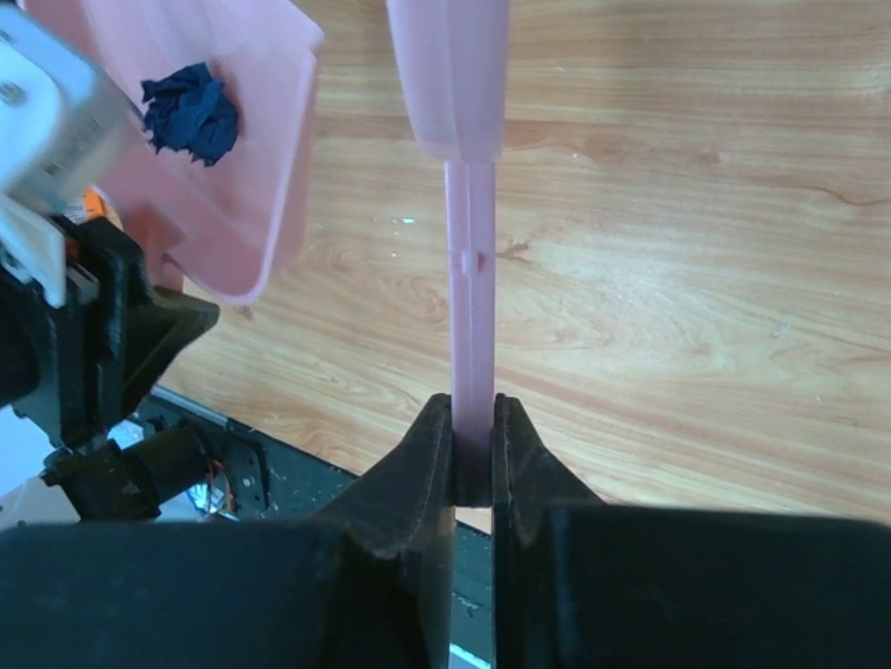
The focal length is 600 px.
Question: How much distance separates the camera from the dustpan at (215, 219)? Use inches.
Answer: Estimated at 10.6 inches.

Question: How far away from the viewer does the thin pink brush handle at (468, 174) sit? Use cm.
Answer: Depth: 10.5 centimetres.

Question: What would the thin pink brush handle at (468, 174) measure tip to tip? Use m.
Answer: Somewhere around 0.059 metres.

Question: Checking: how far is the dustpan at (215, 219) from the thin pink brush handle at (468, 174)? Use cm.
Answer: I get 20.4 centimetres.

